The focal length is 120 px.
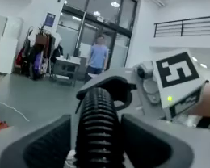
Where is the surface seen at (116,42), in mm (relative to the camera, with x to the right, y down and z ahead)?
(575, -1939, 5462)

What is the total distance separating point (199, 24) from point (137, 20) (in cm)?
287.7

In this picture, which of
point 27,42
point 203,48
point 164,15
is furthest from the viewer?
point 164,15

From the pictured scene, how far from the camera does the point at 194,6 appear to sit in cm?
413.2

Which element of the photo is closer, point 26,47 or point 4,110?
point 4,110

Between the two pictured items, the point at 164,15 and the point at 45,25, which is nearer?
the point at 45,25

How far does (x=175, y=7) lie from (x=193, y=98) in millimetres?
6967

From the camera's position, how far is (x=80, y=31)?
4440 mm

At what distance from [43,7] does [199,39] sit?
20.513 feet

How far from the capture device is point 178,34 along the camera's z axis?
4.917 metres

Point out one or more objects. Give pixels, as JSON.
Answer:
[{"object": "hose", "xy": [98, 163]}]

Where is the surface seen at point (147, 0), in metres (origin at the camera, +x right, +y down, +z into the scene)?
(2.366, -4.302, 5.271)

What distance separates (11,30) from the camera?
2.778 m

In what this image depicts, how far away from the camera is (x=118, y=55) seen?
5667mm

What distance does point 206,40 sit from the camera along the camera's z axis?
12.944 ft

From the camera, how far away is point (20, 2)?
2.831 metres

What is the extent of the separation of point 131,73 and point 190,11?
6490 millimetres

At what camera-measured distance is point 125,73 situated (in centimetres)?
22.2
